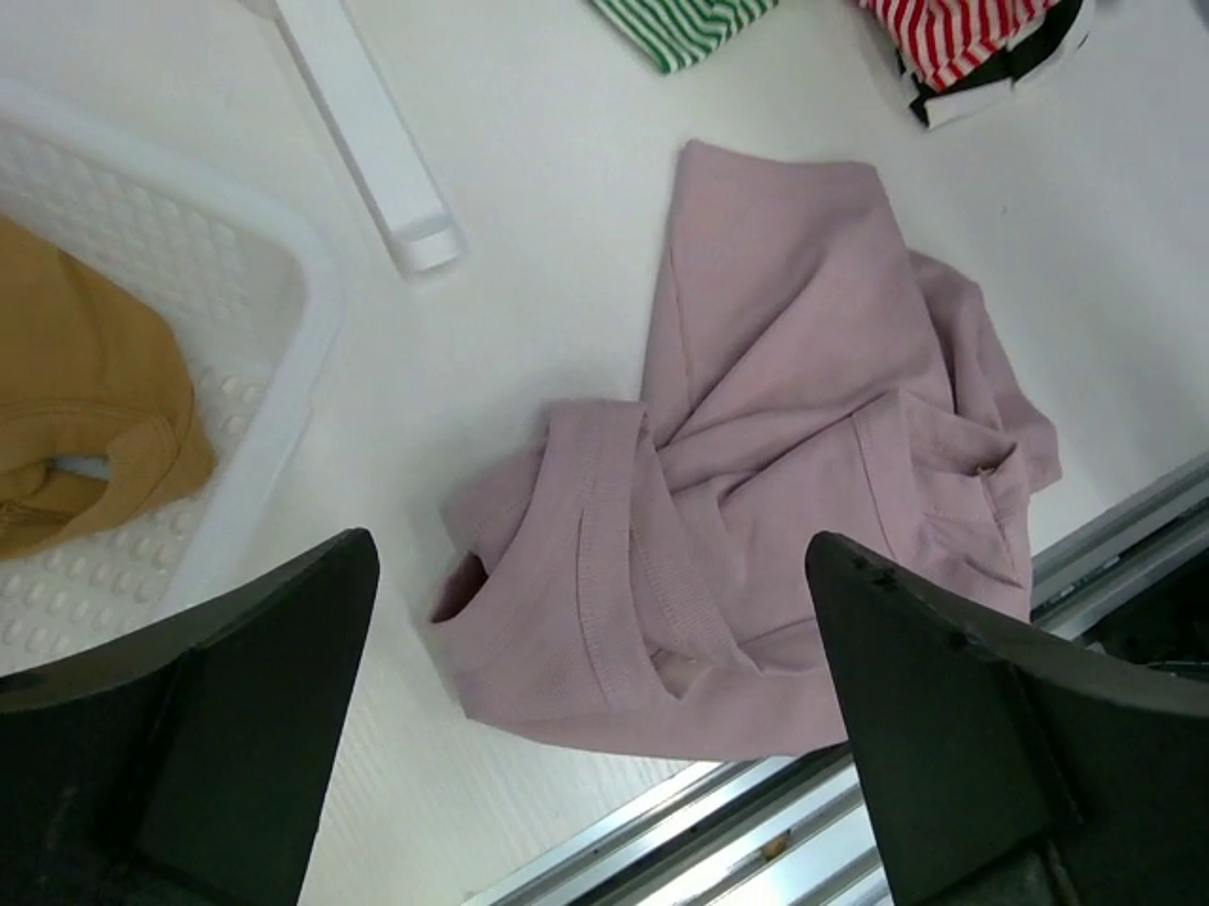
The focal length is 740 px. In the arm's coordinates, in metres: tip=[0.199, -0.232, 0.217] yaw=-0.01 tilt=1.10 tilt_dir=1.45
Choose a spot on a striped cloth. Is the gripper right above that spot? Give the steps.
Striped cloth: pixel (677, 33)
Going straight down, the gripper lands at: (515, 590)
Gap right in the image ≈ 0.082 m
Gap up in the image ≈ 0.315 m
Image right, in the arm's axes = (cos(yaw), sin(yaw)) = (cos(-0.01), sin(-0.01)) = (1.000, -0.010)
Image up, in the arm's axes = (-sin(yaw), cos(yaw)) = (0.010, 1.000)
Move = gap right × image right + gap up × image up = 0.082 × (1.000, -0.010) + 0.315 × (0.010, 1.000) = (0.085, 0.314) m
Target = tip + move = (0.199, -0.232) + (0.085, 0.314) = (0.284, 0.082) m
Length of the move = √(0.085² + 0.314²) = 0.325 m
Lined up (within 0.02 m)? 0.325 ≥ 0.02, so no
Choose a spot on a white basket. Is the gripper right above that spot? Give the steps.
White basket: pixel (240, 278)
Going straight down, the gripper lands at: (515, 590)
Gap right in the image ≈ -0.113 m
Gap up in the image ≈ 0.114 m
Image right, in the arm's axes = (cos(yaw), sin(yaw)) = (cos(-0.01), sin(-0.01)) = (1.000, -0.010)
Image up, in the arm's axes = (-sin(yaw), cos(yaw)) = (0.010, 1.000)
Move = gap right × image right + gap up × image up = -0.113 × (1.000, -0.010) + 0.114 × (0.010, 1.000) = (-0.112, 0.115) m
Target = tip + move = (0.199, -0.232) + (-0.112, 0.115) = (0.087, -0.117) m
Length of the move = √((-0.112)² + 0.115²) = 0.161 m
Lined up (within 0.02 m)? 0.161 ≥ 0.02, so no
